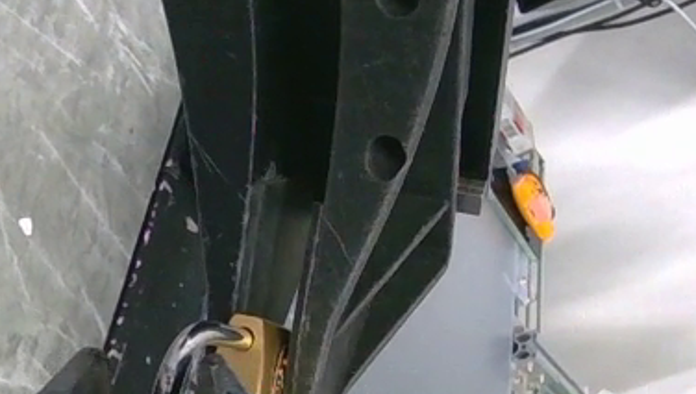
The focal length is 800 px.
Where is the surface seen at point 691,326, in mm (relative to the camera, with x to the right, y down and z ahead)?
(683, 270, 1773)

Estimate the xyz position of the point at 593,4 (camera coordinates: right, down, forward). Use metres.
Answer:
(0.225, -0.179, 0.837)

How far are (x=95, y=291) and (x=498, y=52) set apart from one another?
1.022 ft

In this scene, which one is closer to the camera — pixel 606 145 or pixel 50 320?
pixel 50 320

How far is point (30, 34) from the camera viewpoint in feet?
1.476

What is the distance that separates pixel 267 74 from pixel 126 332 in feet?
1.018

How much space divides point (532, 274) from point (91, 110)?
65.8 cm

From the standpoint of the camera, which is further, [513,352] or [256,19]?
[513,352]

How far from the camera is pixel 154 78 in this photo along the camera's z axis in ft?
1.745

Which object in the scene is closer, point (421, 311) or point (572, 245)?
point (421, 311)

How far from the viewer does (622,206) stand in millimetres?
1415

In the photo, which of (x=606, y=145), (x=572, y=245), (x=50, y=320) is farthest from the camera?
(x=572, y=245)

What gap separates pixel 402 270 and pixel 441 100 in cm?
5.1

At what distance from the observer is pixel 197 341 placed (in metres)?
0.173

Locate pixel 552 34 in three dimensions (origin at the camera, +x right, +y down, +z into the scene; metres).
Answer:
(0.194, -0.157, 0.859)

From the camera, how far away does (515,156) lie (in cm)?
100.7

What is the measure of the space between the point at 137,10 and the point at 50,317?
9.07 inches

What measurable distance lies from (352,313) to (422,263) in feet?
0.113

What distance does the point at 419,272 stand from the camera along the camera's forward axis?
218 mm

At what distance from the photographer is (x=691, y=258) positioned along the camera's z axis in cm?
155.5

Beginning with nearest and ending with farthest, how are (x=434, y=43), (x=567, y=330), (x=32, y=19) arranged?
(x=434, y=43) → (x=32, y=19) → (x=567, y=330)

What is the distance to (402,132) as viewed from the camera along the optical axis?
0.169 m

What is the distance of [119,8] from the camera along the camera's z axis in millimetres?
520
